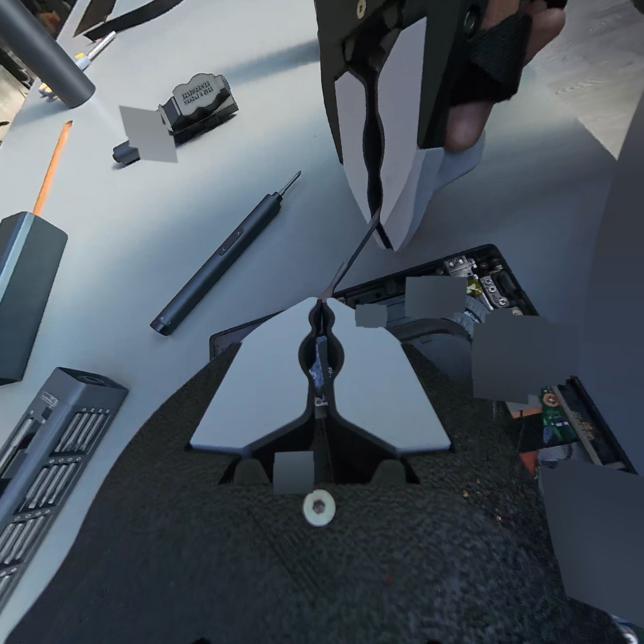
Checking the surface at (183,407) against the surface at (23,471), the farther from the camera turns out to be the surface at (23,471).
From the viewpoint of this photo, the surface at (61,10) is 2.779 metres away.
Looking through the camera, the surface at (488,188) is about 0.205 metres away.
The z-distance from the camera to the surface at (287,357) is 0.089 metres.
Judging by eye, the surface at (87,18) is 0.686 metres from the camera.
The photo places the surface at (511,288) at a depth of 0.164 metres.
